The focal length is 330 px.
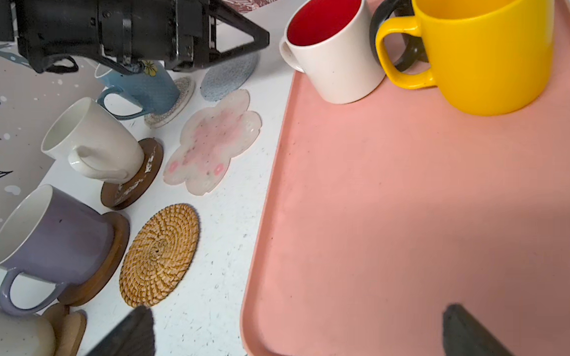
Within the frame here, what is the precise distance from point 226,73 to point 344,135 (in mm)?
261

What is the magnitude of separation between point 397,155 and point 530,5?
0.138 m

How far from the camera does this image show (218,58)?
31.3 cm

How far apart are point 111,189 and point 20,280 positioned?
18.5 centimetres

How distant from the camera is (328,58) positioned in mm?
294

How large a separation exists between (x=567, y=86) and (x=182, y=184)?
401 millimetres

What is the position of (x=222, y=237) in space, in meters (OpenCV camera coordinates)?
(-0.062, 0.054, 0.352)

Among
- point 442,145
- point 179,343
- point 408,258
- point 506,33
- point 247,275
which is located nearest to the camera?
point 506,33

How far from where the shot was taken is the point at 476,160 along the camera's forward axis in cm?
24.4

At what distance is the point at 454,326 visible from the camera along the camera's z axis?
0.091m

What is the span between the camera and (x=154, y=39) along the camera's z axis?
280mm

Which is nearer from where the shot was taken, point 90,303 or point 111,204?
point 90,303

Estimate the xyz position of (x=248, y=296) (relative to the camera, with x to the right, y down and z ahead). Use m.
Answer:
(-0.029, 0.088, 0.286)

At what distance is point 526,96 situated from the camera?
22.8 cm

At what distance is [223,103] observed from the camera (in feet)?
1.556

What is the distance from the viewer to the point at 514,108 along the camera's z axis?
0.237m

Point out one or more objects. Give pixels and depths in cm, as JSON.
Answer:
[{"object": "lavender mug", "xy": [52, 235], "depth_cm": 36.8}, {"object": "cream mug", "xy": [93, 142], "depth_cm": 41.7}, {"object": "grey-blue woven round", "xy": [228, 73], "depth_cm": 50.5}, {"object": "beige woven round", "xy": [174, 106], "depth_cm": 54.2}, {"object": "light blue mug", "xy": [143, 90], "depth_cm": 49.8}, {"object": "brown disc", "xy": [145, 172], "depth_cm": 47.2}]

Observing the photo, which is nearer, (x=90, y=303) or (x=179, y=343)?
(x=179, y=343)
